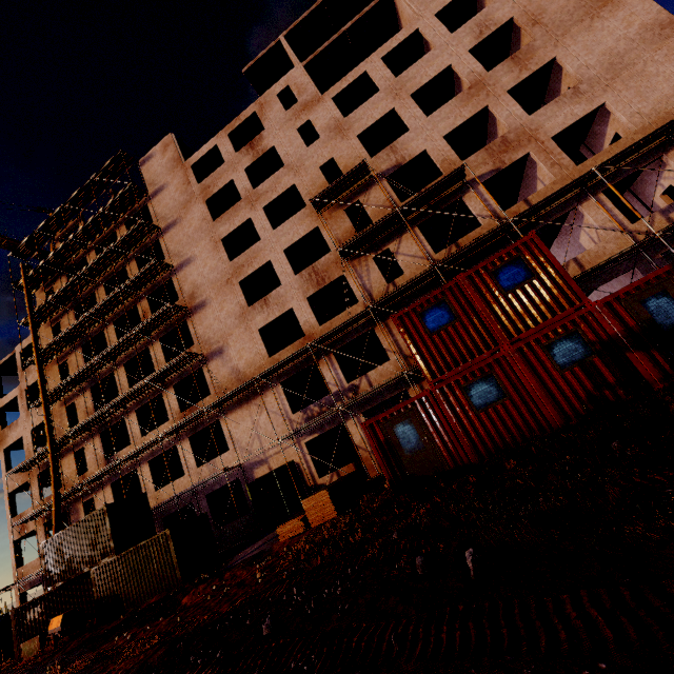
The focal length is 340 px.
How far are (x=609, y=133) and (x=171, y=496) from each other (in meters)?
33.0

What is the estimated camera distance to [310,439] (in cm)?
2000

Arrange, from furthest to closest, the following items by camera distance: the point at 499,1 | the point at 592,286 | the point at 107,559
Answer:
the point at 499,1 > the point at 107,559 > the point at 592,286

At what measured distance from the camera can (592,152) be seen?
2052cm

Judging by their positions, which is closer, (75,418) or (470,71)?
(470,71)

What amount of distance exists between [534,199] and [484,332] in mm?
11963

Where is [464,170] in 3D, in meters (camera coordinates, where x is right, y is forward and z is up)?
(6.89, 18.16, 8.99)

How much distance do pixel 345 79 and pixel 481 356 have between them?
2315 cm

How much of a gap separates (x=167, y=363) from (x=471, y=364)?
20008 mm

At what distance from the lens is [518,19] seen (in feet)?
64.3

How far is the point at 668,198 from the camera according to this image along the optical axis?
1781 cm

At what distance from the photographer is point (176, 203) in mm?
27625

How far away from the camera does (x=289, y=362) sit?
2059 centimetres

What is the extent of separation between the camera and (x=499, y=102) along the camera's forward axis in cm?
1919

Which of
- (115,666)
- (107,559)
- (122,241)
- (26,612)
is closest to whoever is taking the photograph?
(115,666)

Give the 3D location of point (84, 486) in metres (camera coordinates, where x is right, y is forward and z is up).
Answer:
(-18.71, 25.00, -11.05)

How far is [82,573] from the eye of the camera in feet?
60.4

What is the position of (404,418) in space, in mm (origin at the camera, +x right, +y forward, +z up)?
(2107, 10453, -2532)

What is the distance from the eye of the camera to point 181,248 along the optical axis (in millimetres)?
26547

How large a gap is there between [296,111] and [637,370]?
25858 millimetres

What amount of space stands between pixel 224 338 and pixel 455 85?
76.5 ft

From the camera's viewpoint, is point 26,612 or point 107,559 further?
point 26,612
